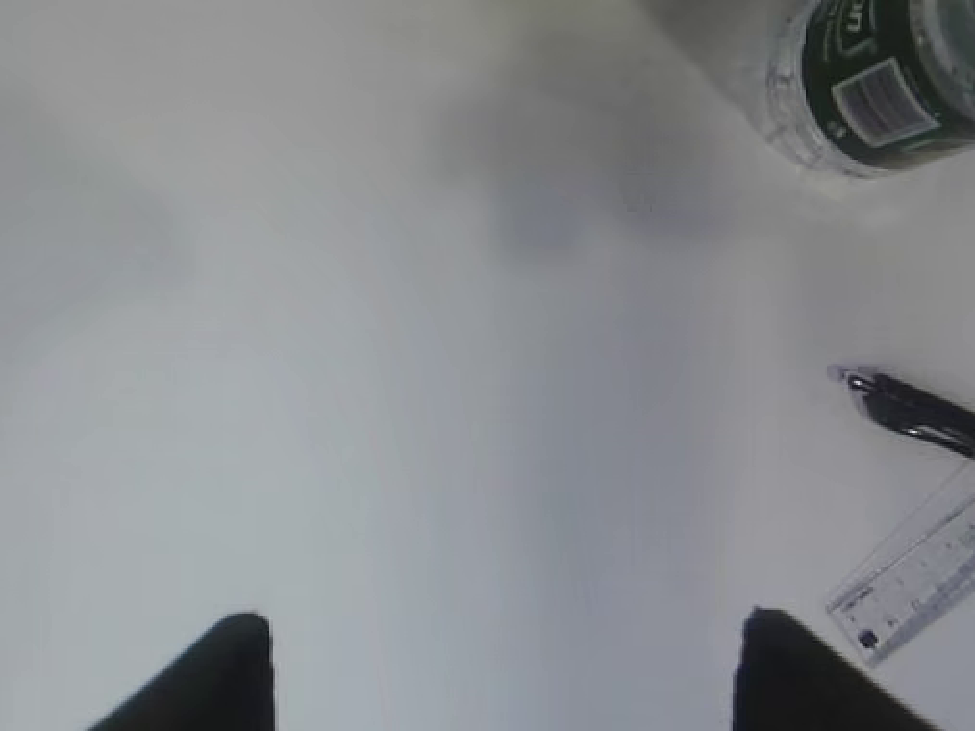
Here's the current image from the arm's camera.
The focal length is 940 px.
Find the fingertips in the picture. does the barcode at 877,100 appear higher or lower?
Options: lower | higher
higher

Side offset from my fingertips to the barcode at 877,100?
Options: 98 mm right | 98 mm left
98 mm right

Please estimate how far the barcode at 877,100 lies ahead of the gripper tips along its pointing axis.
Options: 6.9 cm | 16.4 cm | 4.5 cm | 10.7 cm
16.4 cm

